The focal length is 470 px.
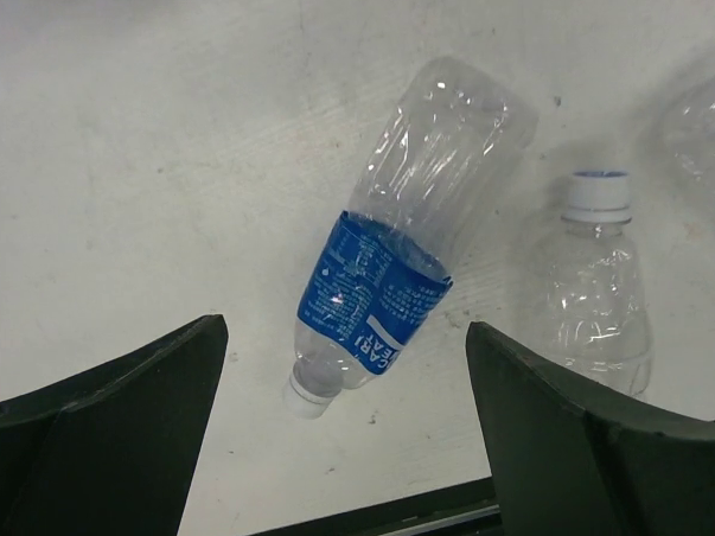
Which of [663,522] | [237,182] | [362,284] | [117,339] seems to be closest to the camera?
[663,522]

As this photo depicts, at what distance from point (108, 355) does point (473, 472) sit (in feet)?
0.876

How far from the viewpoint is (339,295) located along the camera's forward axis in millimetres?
248

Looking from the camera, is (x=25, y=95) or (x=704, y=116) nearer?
(x=704, y=116)

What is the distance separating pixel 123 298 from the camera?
314 millimetres

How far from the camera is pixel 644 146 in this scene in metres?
0.259

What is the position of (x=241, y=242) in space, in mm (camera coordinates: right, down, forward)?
(-74, -16, 296)

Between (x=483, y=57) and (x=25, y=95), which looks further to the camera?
(x=25, y=95)

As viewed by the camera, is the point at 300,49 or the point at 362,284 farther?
the point at 300,49

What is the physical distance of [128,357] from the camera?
10.7 cm

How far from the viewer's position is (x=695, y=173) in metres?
0.259

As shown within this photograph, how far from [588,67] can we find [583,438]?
24.5 centimetres

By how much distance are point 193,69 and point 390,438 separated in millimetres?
265

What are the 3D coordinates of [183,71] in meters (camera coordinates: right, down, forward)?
(-0.103, -0.116, 0.276)

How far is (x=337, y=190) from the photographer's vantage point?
0.283m

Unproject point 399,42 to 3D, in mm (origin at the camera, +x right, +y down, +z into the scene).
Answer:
(23, -126, 261)

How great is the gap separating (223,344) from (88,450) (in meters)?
0.076

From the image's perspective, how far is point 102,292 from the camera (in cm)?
31.5

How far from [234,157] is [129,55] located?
0.085m

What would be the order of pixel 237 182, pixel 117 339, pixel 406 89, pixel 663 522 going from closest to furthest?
1. pixel 663 522
2. pixel 406 89
3. pixel 237 182
4. pixel 117 339

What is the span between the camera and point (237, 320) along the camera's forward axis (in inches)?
12.15

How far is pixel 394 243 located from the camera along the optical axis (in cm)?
24.4

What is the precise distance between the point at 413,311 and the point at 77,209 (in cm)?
22.9
